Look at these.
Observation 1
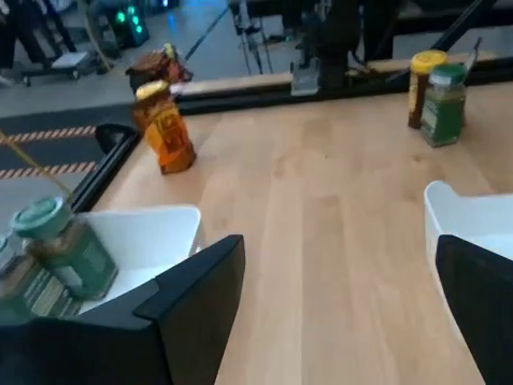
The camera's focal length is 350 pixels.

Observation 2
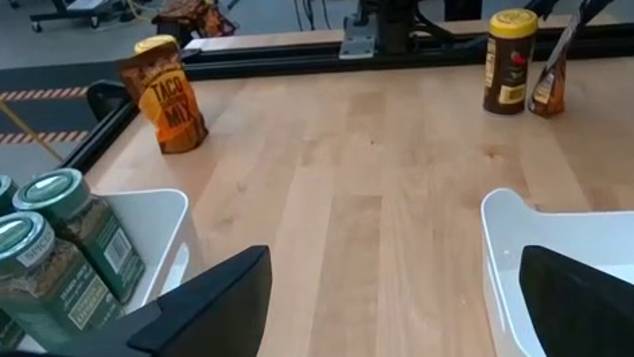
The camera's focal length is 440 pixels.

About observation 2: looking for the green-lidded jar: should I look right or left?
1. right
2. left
2
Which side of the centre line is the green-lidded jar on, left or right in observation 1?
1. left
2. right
1
